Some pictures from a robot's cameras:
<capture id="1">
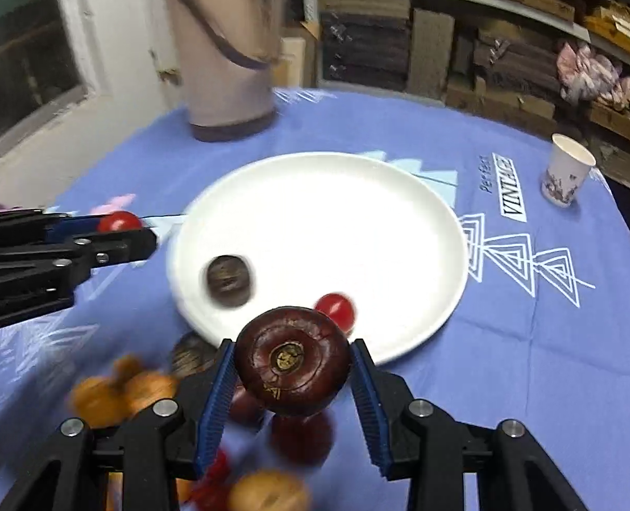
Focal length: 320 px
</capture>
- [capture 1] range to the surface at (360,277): 27.3 cm
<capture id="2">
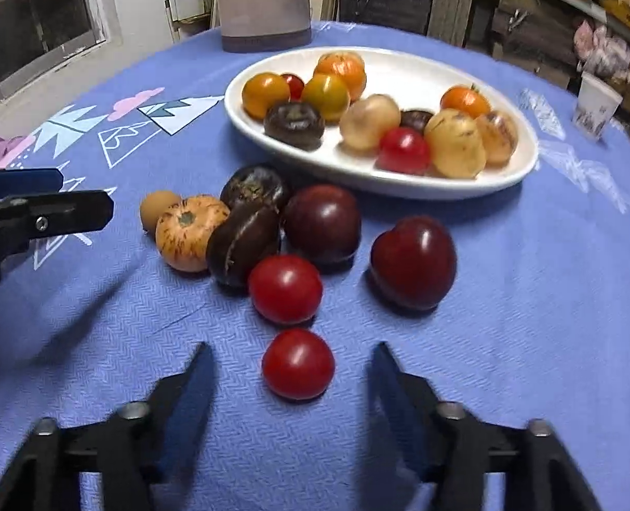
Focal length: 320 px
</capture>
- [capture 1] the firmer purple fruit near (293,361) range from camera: 10.8 cm
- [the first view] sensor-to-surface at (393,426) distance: 7.2 cm
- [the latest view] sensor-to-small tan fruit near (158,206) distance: 15.8 cm
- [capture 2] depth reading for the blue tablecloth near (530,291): 15.4 cm
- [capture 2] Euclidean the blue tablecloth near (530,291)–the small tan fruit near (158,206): 21.6 cm
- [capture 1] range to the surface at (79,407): 16.0 cm
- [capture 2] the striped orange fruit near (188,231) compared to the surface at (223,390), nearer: The surface at (223,390)
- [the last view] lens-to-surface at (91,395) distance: 11.3 cm
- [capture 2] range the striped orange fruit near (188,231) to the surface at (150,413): 9.2 cm
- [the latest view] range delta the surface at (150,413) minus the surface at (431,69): -22.6 cm
